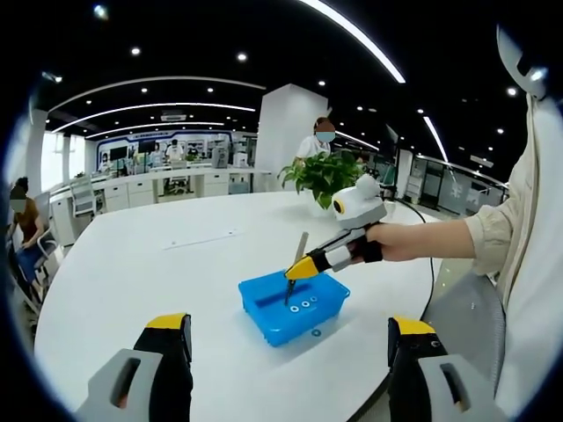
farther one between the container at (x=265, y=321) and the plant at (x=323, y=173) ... The plant
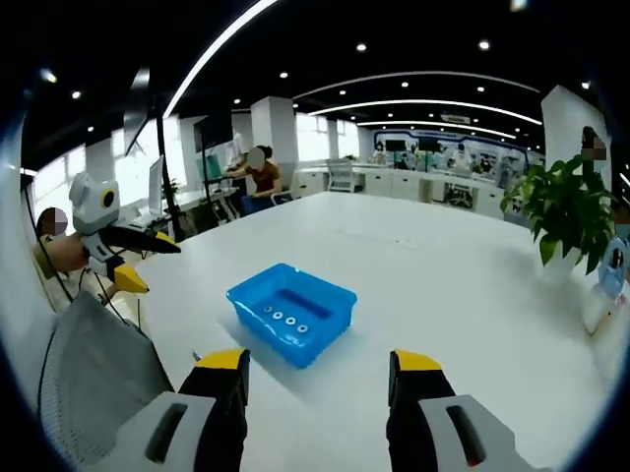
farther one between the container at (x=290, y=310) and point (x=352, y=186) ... Point (x=352, y=186)
